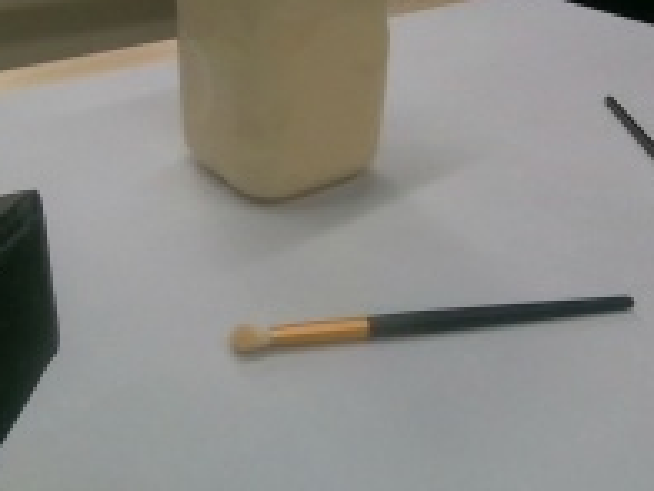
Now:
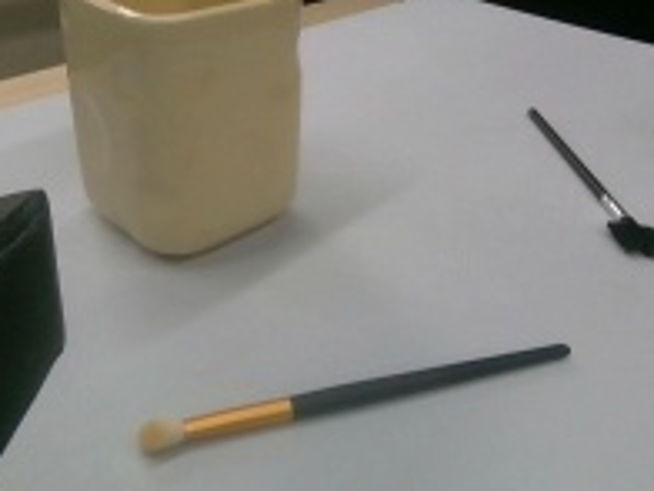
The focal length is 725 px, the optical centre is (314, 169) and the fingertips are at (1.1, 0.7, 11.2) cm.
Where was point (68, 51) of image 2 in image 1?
[179, 4]
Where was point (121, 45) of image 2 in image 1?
out of view
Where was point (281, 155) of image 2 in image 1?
[368, 113]
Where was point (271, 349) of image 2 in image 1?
[348, 280]
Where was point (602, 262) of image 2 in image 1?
out of view
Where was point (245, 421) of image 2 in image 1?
[326, 333]
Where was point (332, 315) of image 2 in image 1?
[407, 258]
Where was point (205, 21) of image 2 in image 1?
out of view
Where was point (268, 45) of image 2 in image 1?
[363, 5]
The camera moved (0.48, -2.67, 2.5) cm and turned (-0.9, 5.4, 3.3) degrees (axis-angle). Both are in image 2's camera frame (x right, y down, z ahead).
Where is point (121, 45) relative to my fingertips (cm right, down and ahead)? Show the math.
In image 1: out of view, so can't triangulate
Depth ≈ 26.8 cm
Right of the camera = (x - centre x) · depth / focal length = (121 - 314) · 26.8 / 725 = -7.1 cm
Down from the camera = (y - centre y) · depth / focal length = (45 - 169) · 26.8 / 725 = -4.6 cm
Offset = (right, down, depth) - fingertips = (-7.1, -4.6, 26.8) - (1.1, 0.7, 11.2) = (-8.2, -5.3, 15.6) cm
Between the fingers? no
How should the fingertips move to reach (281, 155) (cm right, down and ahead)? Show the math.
In image 1: (368, 113)
Lens distortion: small
Corrected for the turn = (368, 113) rotated by (0.9, -5.4, -3.3) degrees = (296, 101)
Shift in y = 101 - 155 = -54 px
Pixels from centre = 101 - 169 = -68 px
Depth = (focal length · move down - pixels from centre · move ahead) / shift = (725 · (-2.67) - (-68) · 2.5) / (-54) = (-1935.75 - (-170)) / (-54) = -1765.75 / (-54) = 32.7 cm
Right of the camera = (x - centre x) · depth / focal length = (281 - 314) · 32.7 / 725 = -1.5 cm
Down from the camera = (y - centre y) · depth / focal length = (155 - 169) · 32.7 / 725 = -0.6 cm
Offset = (right, down, depth) - fingertips = (-1.5, -0.6, 32.7) - (1.1, 0.7, 11.2) = (-2.6, -1.3, 21.5) cm
Between the fingers? no
